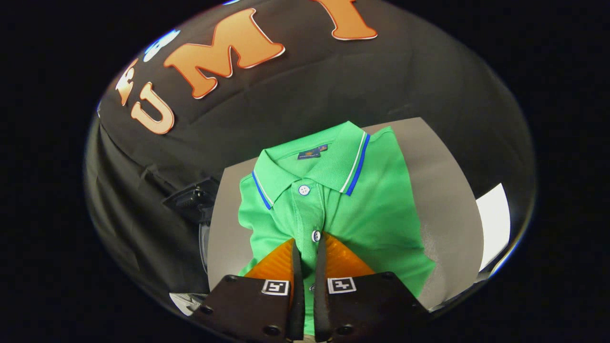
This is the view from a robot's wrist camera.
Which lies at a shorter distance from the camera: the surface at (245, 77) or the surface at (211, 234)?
the surface at (211, 234)
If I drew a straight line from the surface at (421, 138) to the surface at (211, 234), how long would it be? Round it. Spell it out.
forty-four centimetres
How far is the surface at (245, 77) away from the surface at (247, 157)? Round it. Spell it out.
fifty centimetres
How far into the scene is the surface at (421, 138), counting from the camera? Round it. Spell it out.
twenty-four centimetres
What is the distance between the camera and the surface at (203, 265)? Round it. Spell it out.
forty-six centimetres
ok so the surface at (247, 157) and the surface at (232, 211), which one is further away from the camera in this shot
the surface at (247, 157)
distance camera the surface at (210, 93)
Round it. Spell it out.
forty-four centimetres
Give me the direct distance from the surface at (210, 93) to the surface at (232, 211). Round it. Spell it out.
fifty-six centimetres
